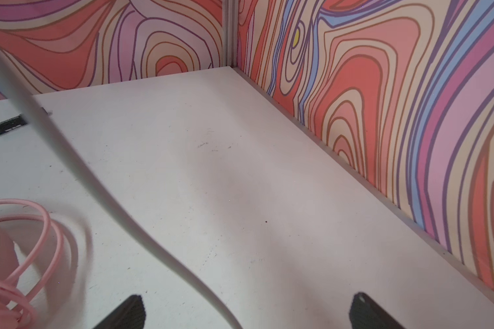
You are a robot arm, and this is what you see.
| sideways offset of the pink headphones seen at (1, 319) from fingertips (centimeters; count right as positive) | -20 |
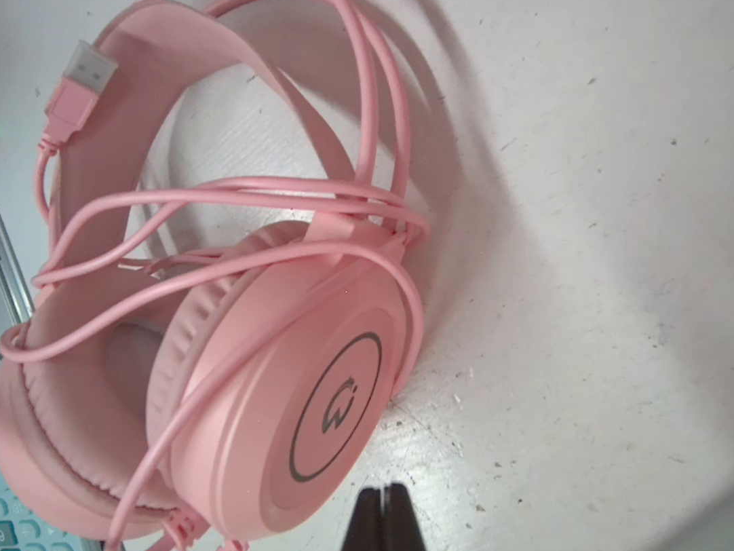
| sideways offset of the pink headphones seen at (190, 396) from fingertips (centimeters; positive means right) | -5 |
